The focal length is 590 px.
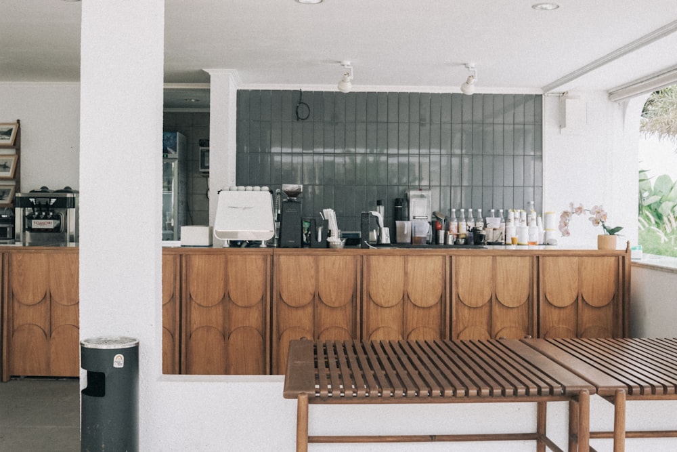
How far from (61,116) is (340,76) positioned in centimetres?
302

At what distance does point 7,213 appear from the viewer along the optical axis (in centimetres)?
621

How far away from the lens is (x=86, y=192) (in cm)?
236

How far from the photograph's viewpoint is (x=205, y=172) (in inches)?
314

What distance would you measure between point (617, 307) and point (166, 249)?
9.85 ft

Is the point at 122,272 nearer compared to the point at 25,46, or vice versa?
the point at 122,272

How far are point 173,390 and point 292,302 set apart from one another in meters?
1.50

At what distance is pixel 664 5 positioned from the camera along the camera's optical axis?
366cm

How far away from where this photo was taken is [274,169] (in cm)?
618

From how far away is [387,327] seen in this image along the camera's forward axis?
3.84 metres

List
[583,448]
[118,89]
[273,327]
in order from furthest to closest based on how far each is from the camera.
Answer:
[273,327] > [118,89] > [583,448]

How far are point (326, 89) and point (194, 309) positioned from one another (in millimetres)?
3159

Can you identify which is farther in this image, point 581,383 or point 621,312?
point 621,312

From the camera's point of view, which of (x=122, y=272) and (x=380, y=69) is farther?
(x=380, y=69)

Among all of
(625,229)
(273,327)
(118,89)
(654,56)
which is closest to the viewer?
(118,89)

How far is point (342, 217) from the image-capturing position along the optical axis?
245 inches

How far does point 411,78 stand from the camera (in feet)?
19.1

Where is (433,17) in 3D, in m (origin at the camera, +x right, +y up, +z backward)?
(0.64, 1.41, -3.98)

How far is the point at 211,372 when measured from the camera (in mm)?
3840

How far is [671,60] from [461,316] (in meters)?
2.89

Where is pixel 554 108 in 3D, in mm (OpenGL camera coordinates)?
(2281, 1239, -6238)

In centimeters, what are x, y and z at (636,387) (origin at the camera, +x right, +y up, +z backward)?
(92, -50, -182)

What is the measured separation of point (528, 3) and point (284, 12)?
1561mm
